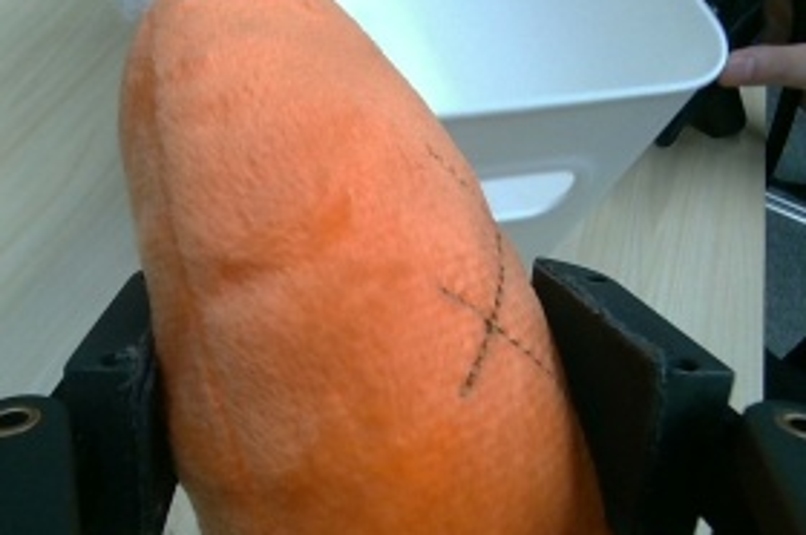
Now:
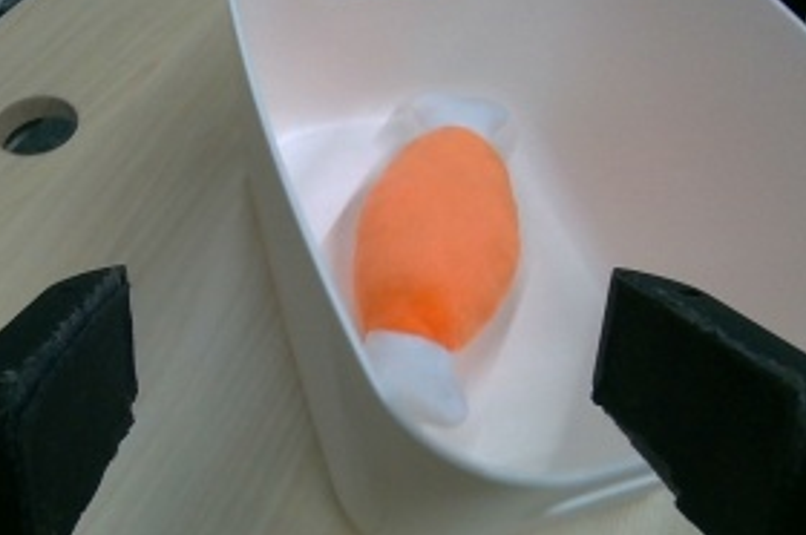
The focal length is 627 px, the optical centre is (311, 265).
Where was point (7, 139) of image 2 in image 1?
out of view
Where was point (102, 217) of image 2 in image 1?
[8, 70]
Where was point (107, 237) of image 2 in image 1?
[13, 86]
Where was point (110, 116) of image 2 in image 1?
out of view
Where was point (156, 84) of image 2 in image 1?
out of view
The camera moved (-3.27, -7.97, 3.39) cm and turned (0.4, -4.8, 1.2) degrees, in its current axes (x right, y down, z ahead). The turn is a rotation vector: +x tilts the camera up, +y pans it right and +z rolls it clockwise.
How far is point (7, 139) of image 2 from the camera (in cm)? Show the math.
Same point in image 1: out of view, so can't triangulate
Depth ≈ 37.7 cm
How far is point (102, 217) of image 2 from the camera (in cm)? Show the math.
Same point in image 1: (8, 70)
Lens distortion: small
Without the rotation = (8, 70) rotated by (-0.4, 4.8, -1.2) degrees = (67, 87)
Parallax in y = 87 - 217 = -130 px
Pixels from centre = 87 - 265 = -178 px
Depth = (focal length × move down - pixels from centre × move ahead) / parallax = (627 × (-7.97) - (-178) × 3.39) / (-130) = (-4997.19 - (-603.42)) / (-130) = -4393.77 / (-130) = 33.8 cm
